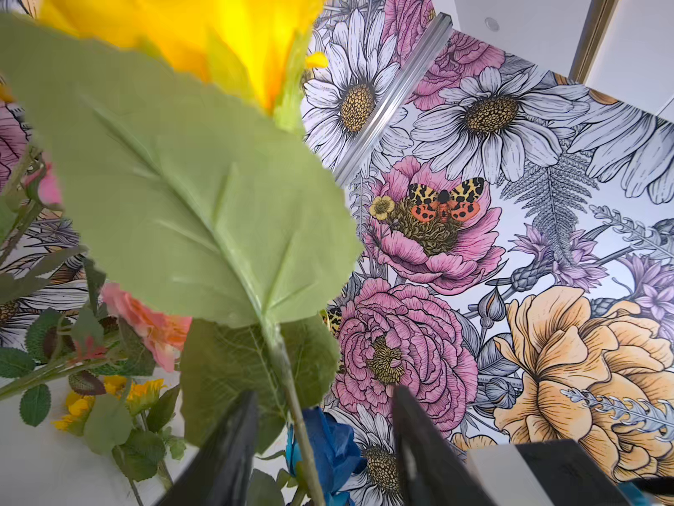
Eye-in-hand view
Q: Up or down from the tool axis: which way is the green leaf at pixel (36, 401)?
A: Shift down.
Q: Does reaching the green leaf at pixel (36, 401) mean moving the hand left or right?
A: Left.
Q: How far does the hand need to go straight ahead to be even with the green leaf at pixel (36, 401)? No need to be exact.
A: Looks like 8 cm.
